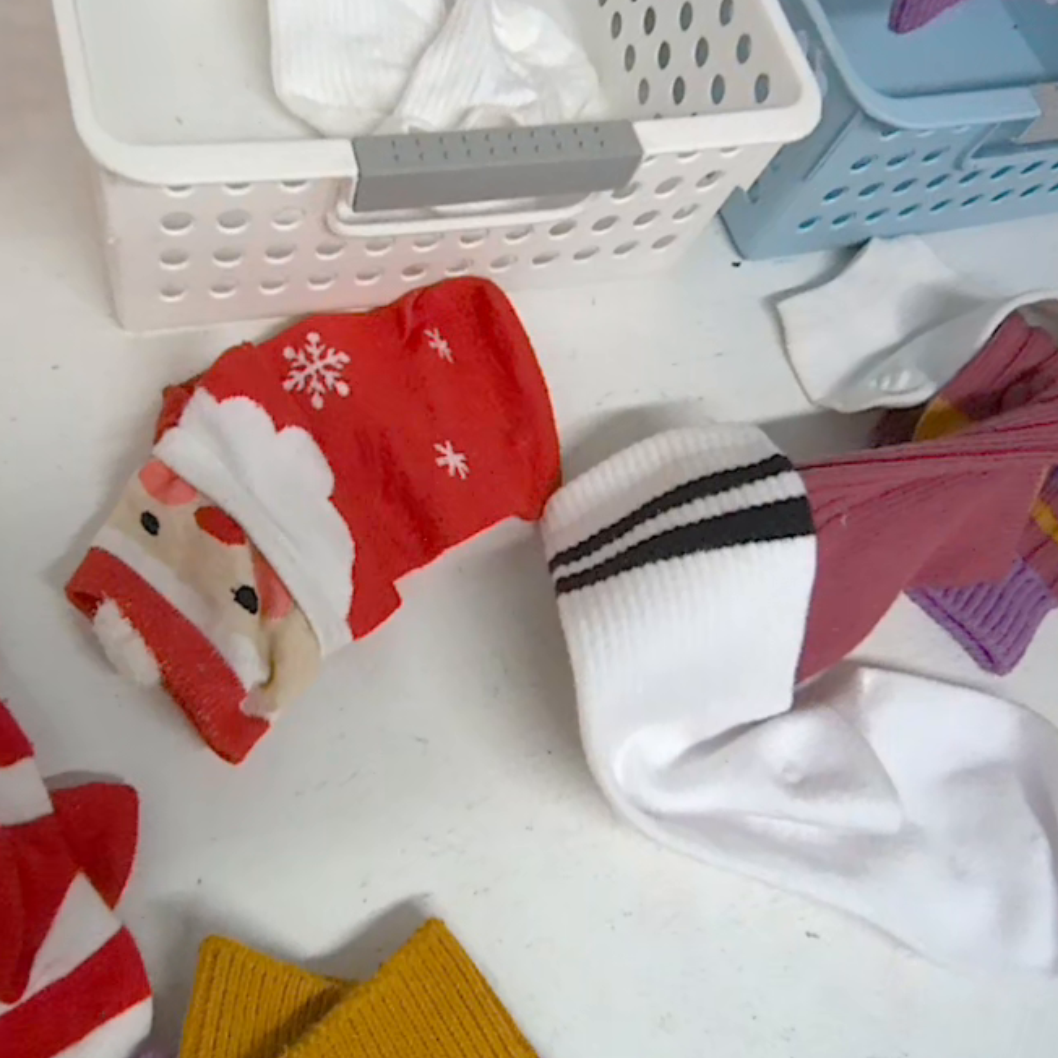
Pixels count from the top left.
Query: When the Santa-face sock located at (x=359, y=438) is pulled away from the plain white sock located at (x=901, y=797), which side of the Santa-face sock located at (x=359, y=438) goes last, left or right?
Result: Right
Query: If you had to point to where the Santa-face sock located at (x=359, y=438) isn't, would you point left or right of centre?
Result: Right
